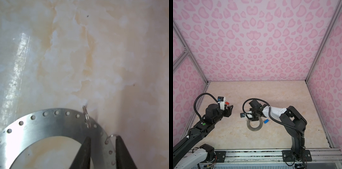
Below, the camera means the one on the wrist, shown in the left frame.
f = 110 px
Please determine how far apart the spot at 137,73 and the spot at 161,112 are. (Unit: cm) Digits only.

6

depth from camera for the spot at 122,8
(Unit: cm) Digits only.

14

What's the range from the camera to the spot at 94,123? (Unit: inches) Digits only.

5

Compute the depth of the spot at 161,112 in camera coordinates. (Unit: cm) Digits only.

14

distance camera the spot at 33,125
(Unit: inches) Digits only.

5

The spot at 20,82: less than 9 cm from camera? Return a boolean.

false

